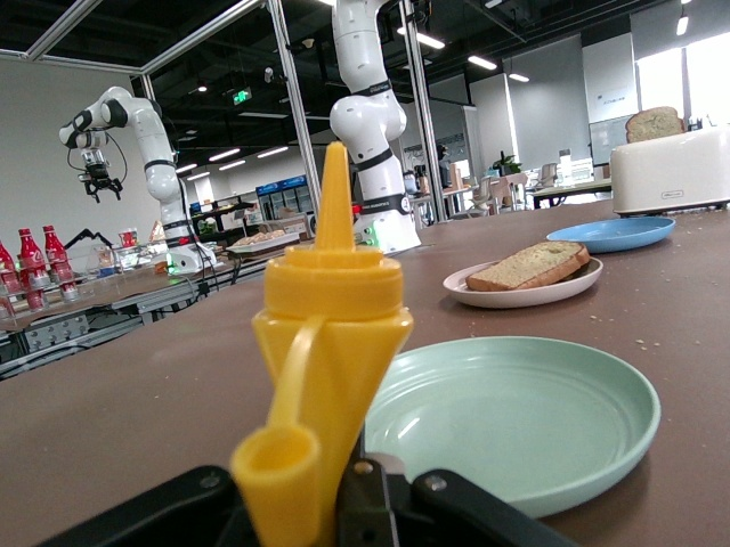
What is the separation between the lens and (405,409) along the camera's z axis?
1.031 feet

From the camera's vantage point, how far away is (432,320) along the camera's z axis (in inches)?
20.76

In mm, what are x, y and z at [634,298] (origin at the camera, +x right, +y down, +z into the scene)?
(286, 24, 469)

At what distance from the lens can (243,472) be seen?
0.088 metres

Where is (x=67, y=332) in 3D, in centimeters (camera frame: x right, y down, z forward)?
(-89.3, 16.8, 130.1)

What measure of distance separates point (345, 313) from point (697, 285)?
507 millimetres

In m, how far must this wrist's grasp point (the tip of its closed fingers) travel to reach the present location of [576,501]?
0.106

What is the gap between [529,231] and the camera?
108.4 centimetres

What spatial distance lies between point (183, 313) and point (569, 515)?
79.2cm

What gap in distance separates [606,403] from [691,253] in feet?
1.519

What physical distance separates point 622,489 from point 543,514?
5.4 cm

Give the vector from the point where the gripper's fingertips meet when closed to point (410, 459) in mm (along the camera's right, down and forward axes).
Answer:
(35, 48, 92)

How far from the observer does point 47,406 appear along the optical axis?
1.601 feet

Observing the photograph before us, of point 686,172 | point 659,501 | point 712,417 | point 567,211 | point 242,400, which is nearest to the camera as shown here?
point 659,501

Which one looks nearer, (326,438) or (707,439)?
(326,438)

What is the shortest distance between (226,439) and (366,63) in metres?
0.956

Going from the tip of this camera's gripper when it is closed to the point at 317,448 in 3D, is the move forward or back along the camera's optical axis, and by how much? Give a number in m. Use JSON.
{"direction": "back", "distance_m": 0.063}

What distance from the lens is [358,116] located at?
100.4cm

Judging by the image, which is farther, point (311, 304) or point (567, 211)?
point (567, 211)

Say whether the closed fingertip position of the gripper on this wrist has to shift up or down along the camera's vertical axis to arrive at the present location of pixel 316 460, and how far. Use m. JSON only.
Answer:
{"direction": "up", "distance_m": 0.017}

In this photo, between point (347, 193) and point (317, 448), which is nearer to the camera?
point (317, 448)

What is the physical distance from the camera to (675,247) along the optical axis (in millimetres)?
651

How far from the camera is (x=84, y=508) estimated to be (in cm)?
27.9

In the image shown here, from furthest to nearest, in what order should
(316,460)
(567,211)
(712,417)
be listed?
(567,211)
(712,417)
(316,460)

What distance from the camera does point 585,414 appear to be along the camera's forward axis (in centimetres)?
26.4

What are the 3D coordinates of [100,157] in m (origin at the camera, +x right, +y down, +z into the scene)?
(-1.185, -0.523, 1.940)

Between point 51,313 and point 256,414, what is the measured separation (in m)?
1.229
